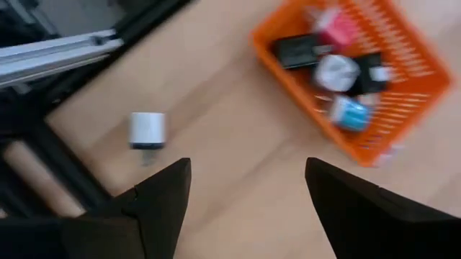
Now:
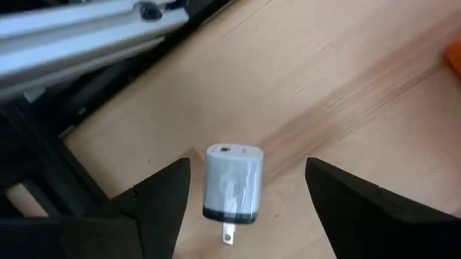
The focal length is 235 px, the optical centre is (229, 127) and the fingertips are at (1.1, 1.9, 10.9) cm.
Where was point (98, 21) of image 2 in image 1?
[65, 46]
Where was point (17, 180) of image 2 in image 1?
[13, 138]
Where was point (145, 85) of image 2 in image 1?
[95, 84]
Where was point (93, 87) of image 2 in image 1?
[64, 86]
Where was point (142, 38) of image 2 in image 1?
[95, 54]
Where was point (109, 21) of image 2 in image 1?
[73, 46]
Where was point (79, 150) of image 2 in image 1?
[57, 122]
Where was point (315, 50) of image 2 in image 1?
[191, 60]
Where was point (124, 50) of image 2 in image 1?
[83, 60]
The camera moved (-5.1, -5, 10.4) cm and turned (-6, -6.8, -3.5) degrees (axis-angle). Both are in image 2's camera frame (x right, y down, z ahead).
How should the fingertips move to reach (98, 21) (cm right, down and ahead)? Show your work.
Same point in image 1: (65, 46)
Lens distortion: small
Without the rotation = (65, 46) rotated by (6, 6.8, 3.5) degrees = (103, 15)
Disparity in y = 15 − 21 = -6 px, too small to triangulate
Estimated depth ≈ 9.1 cm
Right of the camera = (x − centre x) × depth ÷ focal length = (98 − 229) × 9.1 ÷ 235 = -5.1 cm
Down from the camera = (y − centre y) × depth ÷ focal length = (21 − 127) × 9.1 ÷ 235 = -4.1 cm
Offset = (right, down, depth) − fingertips = (-5.1, -4.1, 9.1) − (1.1, 1.9, 10.9) = (-6.2, -6.0, -1.8) cm
If I closed now, would that point be between the fingertips? no
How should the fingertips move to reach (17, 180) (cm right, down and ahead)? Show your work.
Same point in image 1: (13, 138)
Lens distortion: small
Without the rotation = (13, 138) rotated by (6, 6.8, 3.5) degrees = (59, 102)
Disparity in y = 102 − 180 = -78 px
Pixels from centre = 102 − 127 = -25 px
Depth = (focal length × move down − pixels from centre × move ahead) ÷ disparity = (235 × (-5) − (-25) × 10.4) ÷ (-78) = (-1175 − (-260)) ÷ (-78) = -915 ÷ (-78) = 11.7 cm
Right of the camera ≈ -10.7 cm
Down from the camera ≈ 2.7 cm
Offset = (right, down, depth) − fingertips = (-10.7, 2.7, 11.7) − (1.1, 1.9, 10.9) = (-11.8, 0.8, 0.8) cm
If I closed now, would that point be between the fingertips? no
